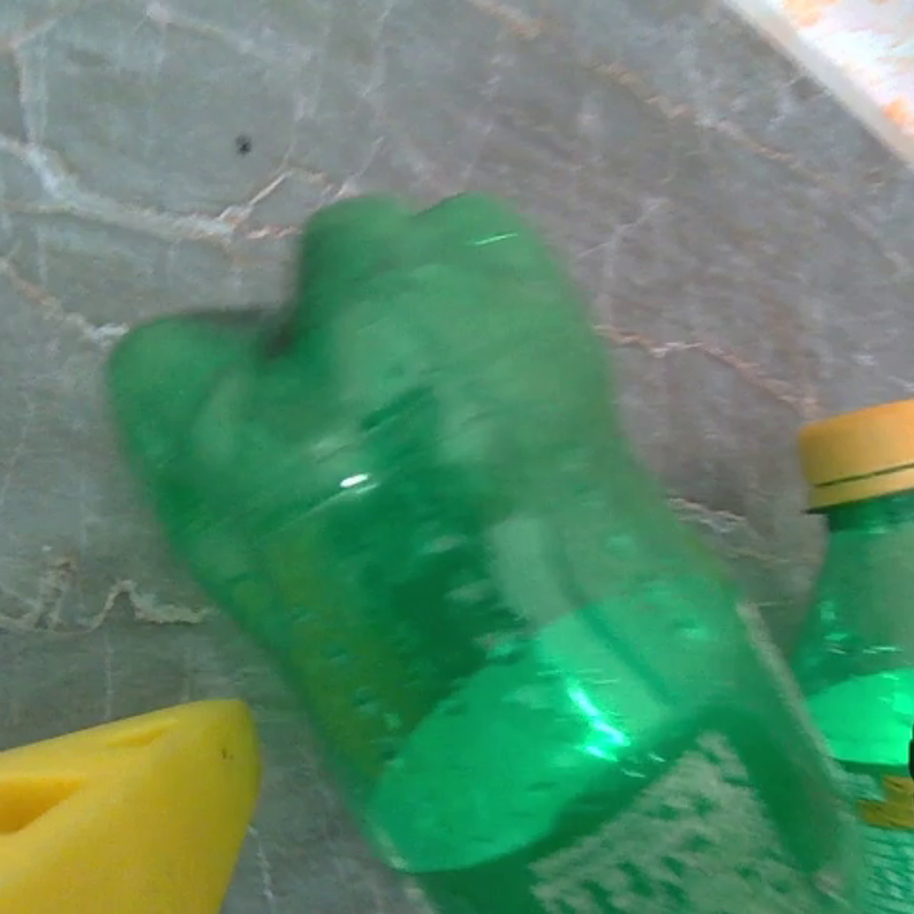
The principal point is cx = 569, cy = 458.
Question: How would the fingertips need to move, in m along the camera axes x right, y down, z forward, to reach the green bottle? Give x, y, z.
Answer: (-0.010, -0.018, -0.012)

